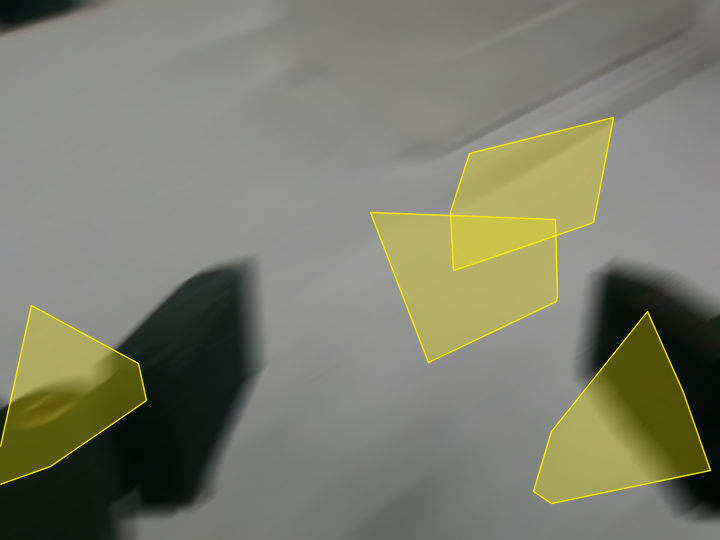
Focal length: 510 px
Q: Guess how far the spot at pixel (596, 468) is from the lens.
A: 17.7 centimeters
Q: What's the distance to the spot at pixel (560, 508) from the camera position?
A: 16.9 centimeters
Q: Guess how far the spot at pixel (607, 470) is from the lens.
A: 17.6 centimeters
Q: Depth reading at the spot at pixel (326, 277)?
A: 23.4 centimeters
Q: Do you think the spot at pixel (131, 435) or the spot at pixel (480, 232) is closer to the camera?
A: The spot at pixel (131, 435)
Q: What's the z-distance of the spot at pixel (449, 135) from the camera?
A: 28.4 centimeters
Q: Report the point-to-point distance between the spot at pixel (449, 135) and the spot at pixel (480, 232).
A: 6.8 centimeters
